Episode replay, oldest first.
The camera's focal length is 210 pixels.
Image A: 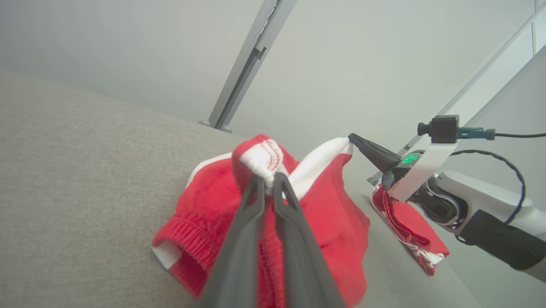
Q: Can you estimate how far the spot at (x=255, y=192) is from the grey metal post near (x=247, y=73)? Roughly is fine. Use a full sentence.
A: A string stretched from the grey metal post near (x=247, y=73) to the spot at (x=255, y=192) would measure 57 centimetres.
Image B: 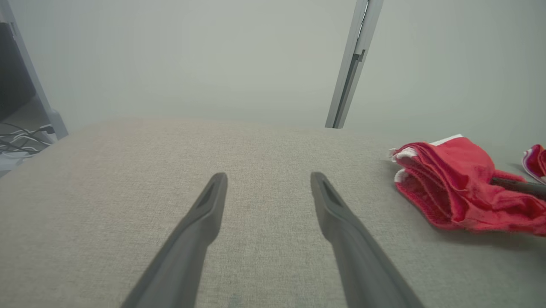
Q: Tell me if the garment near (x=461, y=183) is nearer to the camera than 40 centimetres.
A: Yes.
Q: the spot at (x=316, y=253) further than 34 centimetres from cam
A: No.
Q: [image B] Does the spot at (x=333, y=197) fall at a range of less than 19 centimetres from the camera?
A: Yes.
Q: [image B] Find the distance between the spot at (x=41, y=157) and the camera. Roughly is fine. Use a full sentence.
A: Looking through the camera, the spot at (x=41, y=157) is about 28 centimetres away.
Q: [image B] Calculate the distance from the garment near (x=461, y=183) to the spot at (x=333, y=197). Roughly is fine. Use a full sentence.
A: The actual distance between the garment near (x=461, y=183) and the spot at (x=333, y=197) is close to 19 centimetres.
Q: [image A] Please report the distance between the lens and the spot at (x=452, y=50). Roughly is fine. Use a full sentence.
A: The spot at (x=452, y=50) appears at a camera distance of 83 centimetres.
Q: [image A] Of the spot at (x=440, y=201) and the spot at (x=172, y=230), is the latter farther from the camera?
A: No.
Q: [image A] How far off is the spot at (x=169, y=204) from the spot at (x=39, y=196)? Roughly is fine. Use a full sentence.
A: The segment joining the spot at (x=39, y=196) and the spot at (x=169, y=204) has a length of 8 centimetres.
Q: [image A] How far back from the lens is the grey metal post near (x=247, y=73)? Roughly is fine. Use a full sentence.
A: From where the picture was taken, the grey metal post near (x=247, y=73) is about 60 centimetres away.
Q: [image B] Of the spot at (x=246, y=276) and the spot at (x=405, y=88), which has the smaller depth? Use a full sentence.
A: Looking at the spot at (x=246, y=276) and the spot at (x=405, y=88), what sits nearer the lens is the spot at (x=246, y=276).
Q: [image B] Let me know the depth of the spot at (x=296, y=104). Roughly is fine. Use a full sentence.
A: The z-distance from the camera to the spot at (x=296, y=104) is 71 centimetres.
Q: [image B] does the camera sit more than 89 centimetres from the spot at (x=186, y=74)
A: No.
